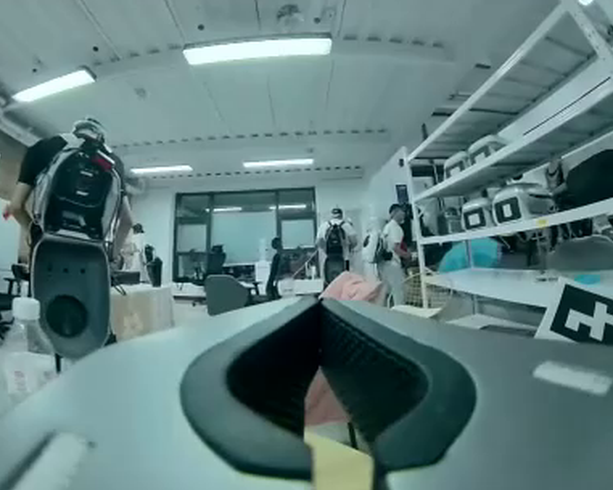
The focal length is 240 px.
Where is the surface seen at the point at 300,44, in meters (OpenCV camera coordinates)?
(-0.061, -1.475, 1.396)

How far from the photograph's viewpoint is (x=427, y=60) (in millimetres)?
1773

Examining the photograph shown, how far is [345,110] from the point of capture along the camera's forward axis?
2939 mm

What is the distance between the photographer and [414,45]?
5.691 ft

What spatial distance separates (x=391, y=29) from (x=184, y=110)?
103.58 inches

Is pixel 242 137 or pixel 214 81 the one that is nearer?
pixel 214 81

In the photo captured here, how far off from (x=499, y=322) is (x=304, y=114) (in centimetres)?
331.1

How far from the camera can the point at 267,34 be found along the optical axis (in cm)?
159.8

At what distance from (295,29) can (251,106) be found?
1305mm

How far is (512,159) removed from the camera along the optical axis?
3.790 feet

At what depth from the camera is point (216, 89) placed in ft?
7.459

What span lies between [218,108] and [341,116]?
5.714 feet

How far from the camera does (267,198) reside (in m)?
5.249

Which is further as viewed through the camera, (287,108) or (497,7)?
(287,108)

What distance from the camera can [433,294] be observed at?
7.565ft

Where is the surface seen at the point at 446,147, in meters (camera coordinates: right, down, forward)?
(1.304, -0.851, 1.905)

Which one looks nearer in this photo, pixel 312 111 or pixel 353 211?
pixel 312 111

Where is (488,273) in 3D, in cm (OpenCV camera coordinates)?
(153.2, 32.2, 182.4)

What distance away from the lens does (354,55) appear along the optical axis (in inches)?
68.46

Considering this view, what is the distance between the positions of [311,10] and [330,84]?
1.028 m

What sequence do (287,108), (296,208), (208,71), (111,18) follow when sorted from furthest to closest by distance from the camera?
(296,208) > (287,108) > (208,71) > (111,18)

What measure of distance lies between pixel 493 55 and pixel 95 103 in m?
4.847

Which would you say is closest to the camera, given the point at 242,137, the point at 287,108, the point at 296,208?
the point at 287,108
